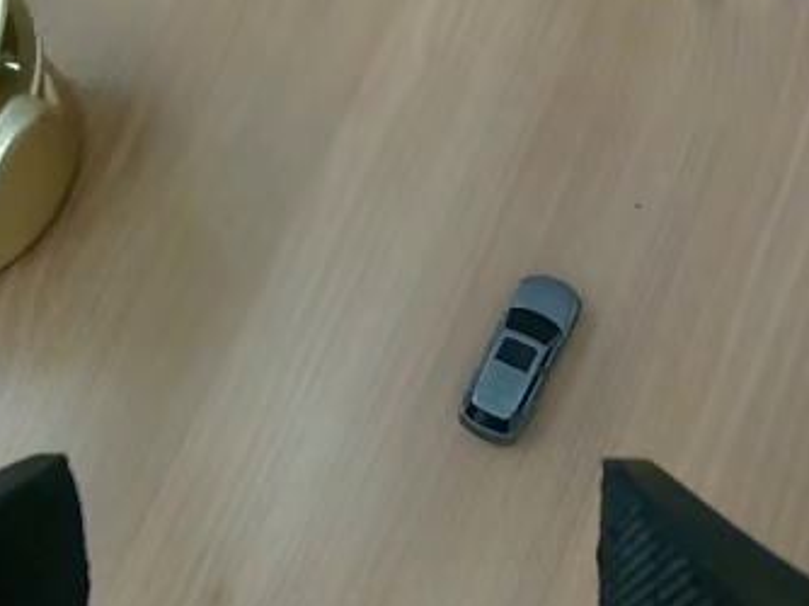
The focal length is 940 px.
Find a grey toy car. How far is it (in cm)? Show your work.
Location: (529, 338)
Endpoints: (480, 437), (559, 279)
Apparent size = sqrt((559 - 480)**2 + (437 - 279)**2) = 177 px
Physical size ~ 6.8 cm
Depth = focal length * physical size / apparent size = 940 * 6.8 / 177 = 36.1 cm
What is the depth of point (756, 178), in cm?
38.3
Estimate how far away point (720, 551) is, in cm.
8.7
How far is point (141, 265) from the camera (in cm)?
42.4
